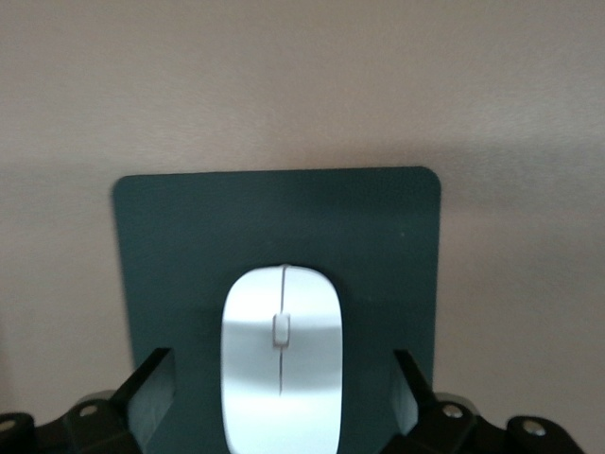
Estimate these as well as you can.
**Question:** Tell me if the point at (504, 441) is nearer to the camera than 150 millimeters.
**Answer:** Yes

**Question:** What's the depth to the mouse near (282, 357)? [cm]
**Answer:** Approx. 16.8 centimeters

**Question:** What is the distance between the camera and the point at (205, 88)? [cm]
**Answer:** Approx. 17.2 centimeters

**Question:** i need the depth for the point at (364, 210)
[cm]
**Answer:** Approx. 17.9 centimeters

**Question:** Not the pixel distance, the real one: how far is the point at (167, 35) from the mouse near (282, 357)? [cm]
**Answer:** Approx. 15.8 centimeters

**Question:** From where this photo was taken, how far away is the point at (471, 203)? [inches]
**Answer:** Approx. 7.0 inches

